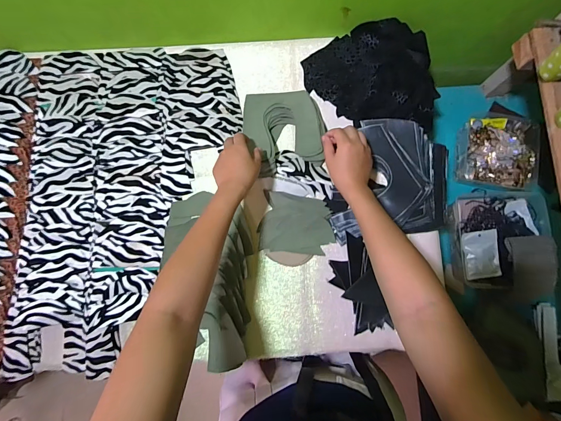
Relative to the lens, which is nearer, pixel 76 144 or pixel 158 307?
pixel 158 307

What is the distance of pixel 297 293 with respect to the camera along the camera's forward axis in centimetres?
57.3

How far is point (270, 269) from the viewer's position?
22.62 inches

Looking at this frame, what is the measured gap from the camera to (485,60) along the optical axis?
699mm

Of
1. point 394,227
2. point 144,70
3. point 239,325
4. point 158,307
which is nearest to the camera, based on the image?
point 158,307

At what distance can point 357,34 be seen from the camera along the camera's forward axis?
0.589 m

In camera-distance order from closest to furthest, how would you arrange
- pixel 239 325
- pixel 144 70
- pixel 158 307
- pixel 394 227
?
pixel 158 307
pixel 394 227
pixel 239 325
pixel 144 70

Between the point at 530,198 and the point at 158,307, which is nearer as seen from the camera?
the point at 158,307

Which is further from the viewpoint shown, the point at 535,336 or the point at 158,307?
the point at 535,336

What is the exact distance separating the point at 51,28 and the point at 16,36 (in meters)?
0.075

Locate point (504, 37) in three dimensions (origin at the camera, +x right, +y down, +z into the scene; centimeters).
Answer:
(48.0, -37.0, 63.6)

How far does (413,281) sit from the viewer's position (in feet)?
1.181

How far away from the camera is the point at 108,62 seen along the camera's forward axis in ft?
2.074

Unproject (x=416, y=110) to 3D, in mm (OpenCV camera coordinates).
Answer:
(249, -182, 550)

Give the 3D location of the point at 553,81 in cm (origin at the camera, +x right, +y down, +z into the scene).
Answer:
(43.6, -20.5, 47.2)

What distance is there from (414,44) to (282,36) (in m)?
0.255

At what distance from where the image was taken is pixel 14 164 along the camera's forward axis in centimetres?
61.2

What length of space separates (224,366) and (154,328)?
0.278m

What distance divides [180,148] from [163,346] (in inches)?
15.41

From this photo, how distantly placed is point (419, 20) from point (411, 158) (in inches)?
10.63

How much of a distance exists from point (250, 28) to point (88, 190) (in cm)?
43.0

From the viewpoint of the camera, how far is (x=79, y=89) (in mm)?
626

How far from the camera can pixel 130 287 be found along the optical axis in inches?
22.38
